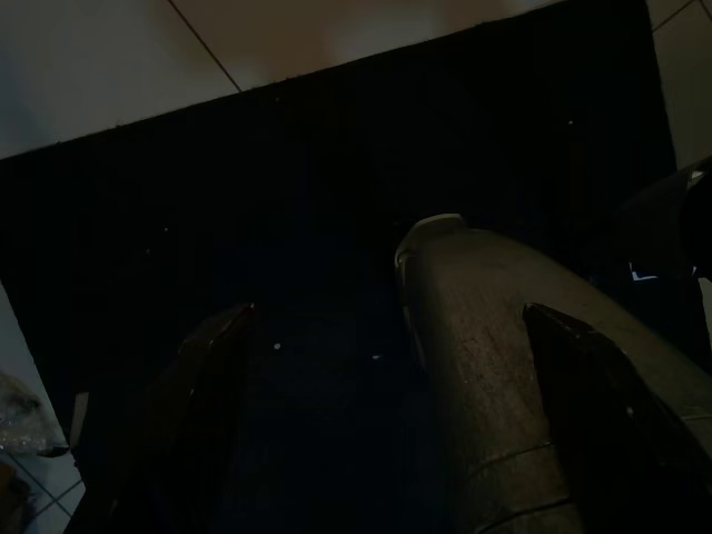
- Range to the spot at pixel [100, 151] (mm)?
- About 603 millimetres.
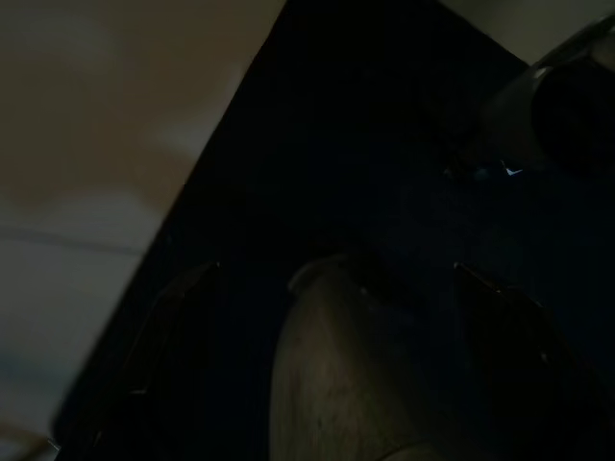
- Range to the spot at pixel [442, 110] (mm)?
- About 602 millimetres.
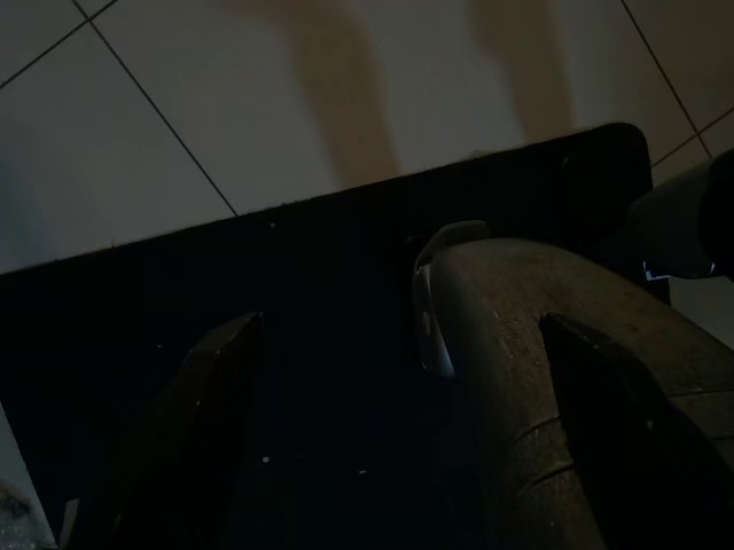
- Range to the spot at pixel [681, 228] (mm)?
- About 360 millimetres.
